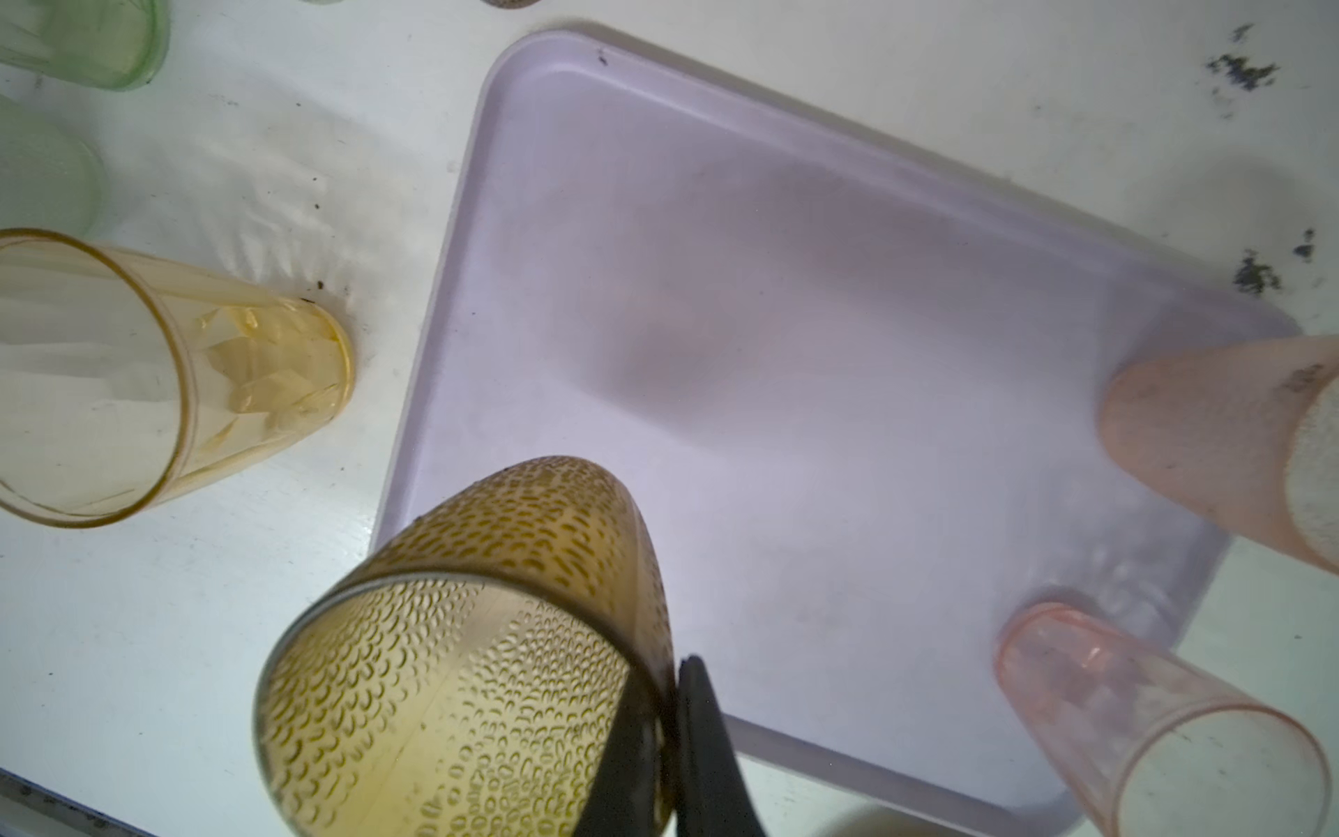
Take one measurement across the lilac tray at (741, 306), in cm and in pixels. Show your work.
Actual span ≈ 38.7 cm
Opposite edges: (429, 308), (1206, 585)
Apparent span = √((1206 − 429)² + (585 − 308)²) = 825 px
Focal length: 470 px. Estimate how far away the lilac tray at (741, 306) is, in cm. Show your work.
Distance = focal length × actual span / apparent span = 470 × 38.7 / 825 = 22.0 cm
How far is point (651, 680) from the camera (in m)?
0.08
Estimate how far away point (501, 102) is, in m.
0.20
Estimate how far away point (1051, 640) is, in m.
0.21
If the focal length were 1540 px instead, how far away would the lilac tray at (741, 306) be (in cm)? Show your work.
Distance = focal length × actual span / apparent span = 1540 × 38.7 / 825 = 72.2 cm
